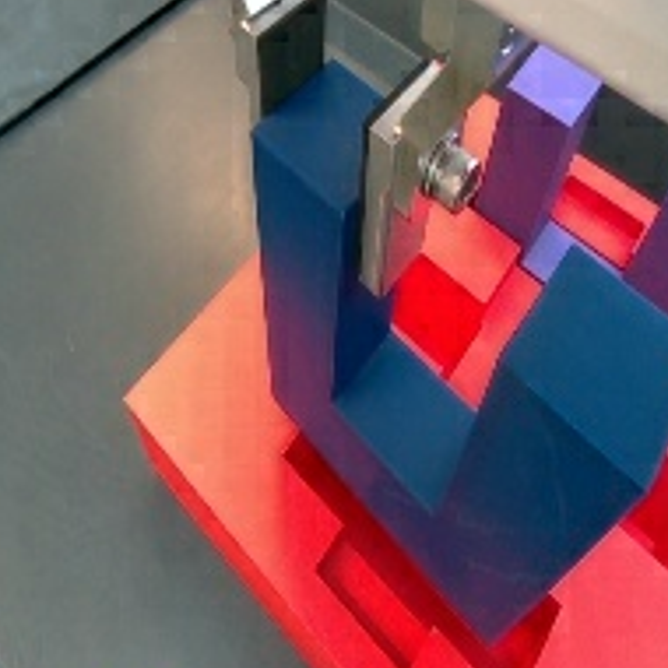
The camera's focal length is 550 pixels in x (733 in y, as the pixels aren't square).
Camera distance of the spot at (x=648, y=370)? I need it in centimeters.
11.0 centimetres
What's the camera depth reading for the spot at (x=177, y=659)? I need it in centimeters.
23.4 centimetres
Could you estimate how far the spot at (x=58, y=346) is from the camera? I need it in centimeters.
29.6 centimetres
